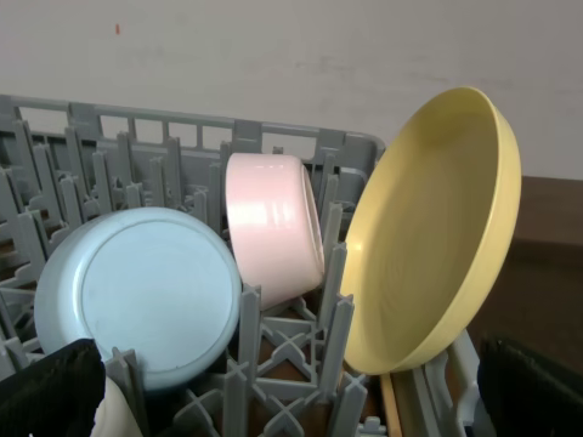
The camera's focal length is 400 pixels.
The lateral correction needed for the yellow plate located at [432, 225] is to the right.
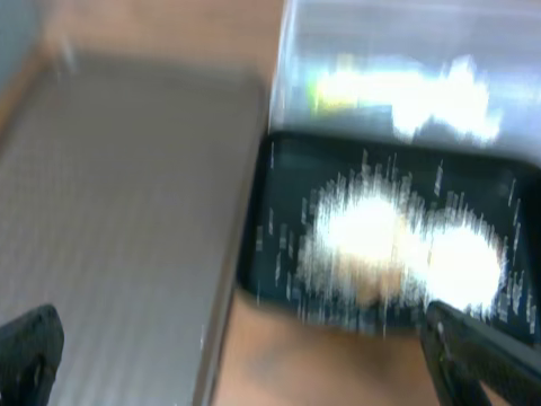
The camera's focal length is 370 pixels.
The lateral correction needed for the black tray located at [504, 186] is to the right.
